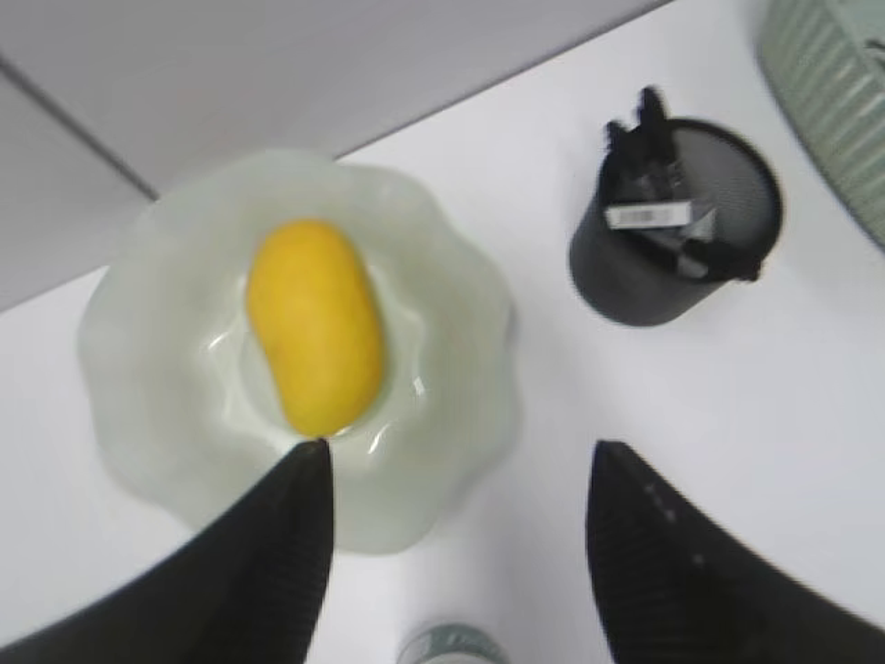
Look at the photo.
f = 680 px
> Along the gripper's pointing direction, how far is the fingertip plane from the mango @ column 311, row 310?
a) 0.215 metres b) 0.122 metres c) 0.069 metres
a
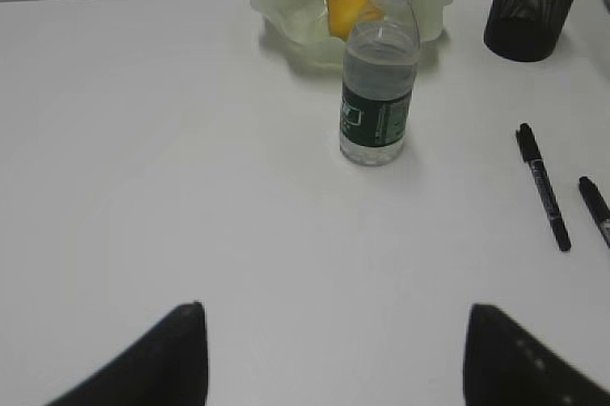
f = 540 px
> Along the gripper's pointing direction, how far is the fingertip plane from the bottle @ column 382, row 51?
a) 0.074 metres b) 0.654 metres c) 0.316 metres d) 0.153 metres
c
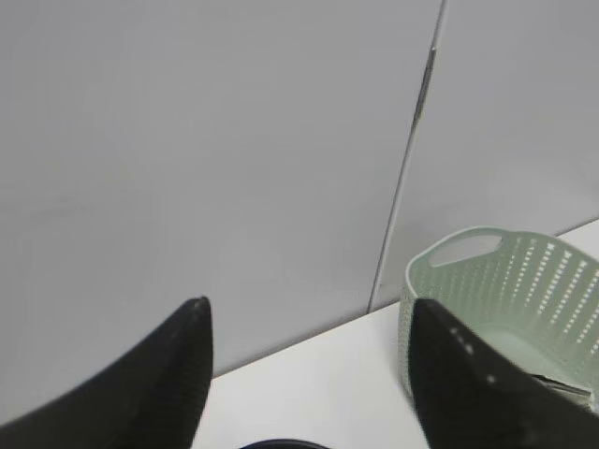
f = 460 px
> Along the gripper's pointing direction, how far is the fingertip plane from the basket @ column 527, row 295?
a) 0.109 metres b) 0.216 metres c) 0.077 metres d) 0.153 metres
b
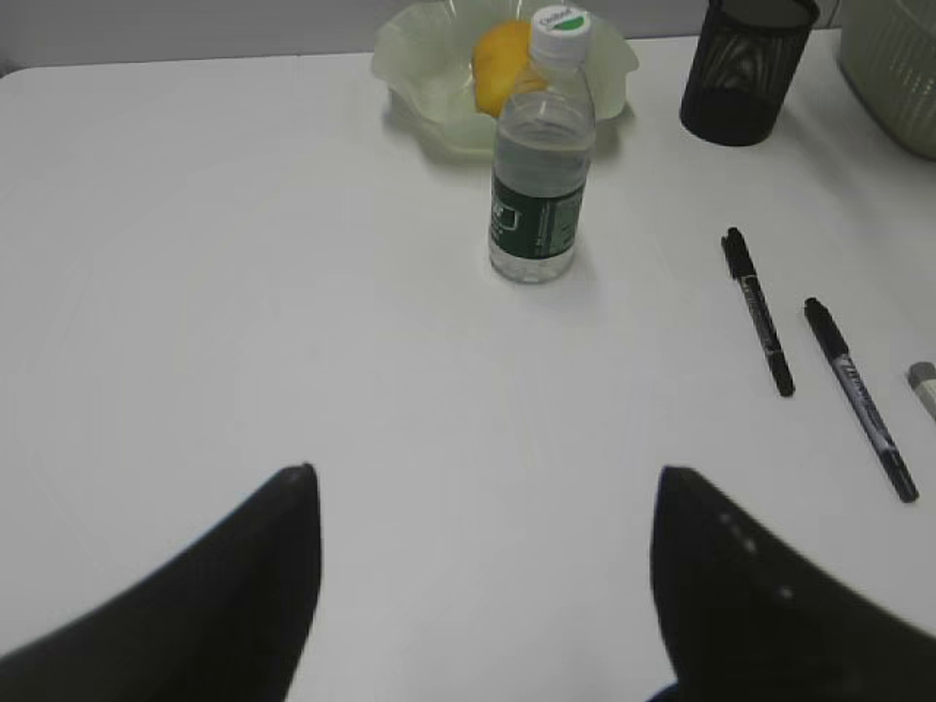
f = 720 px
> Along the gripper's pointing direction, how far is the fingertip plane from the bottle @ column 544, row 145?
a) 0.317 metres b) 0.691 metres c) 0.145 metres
a
